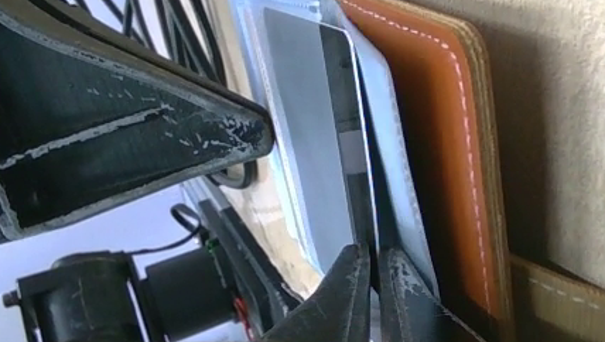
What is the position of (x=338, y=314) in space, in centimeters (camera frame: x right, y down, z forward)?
(0.6, 2.2, 9.7)

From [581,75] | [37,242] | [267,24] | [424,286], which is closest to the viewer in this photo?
[581,75]

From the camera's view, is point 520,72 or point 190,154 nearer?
point 520,72

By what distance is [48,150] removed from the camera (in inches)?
7.68

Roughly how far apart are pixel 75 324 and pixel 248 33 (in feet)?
0.996

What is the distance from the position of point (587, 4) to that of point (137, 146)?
15.2cm

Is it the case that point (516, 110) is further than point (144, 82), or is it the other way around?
point (144, 82)

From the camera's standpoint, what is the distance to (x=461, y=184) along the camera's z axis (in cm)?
10.1

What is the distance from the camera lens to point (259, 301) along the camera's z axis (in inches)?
15.91

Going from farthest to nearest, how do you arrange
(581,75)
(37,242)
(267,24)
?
(37,242) > (267,24) > (581,75)

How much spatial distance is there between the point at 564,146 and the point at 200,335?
449mm

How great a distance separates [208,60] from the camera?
0.329 metres

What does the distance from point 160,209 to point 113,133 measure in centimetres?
59.1

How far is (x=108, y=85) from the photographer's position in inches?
7.49

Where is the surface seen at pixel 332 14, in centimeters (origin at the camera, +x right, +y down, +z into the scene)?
(0.7, -3.6, 13.9)

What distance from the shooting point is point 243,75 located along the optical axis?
0.950ft

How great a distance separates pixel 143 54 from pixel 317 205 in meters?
0.071

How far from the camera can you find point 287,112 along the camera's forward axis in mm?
191

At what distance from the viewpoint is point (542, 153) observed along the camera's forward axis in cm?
9.4

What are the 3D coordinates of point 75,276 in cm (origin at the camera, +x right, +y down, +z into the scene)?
(-15.6, 7.3, 45.3)

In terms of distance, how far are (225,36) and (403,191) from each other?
20.0 centimetres

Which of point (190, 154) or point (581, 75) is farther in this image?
point (190, 154)

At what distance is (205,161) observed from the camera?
0.201m
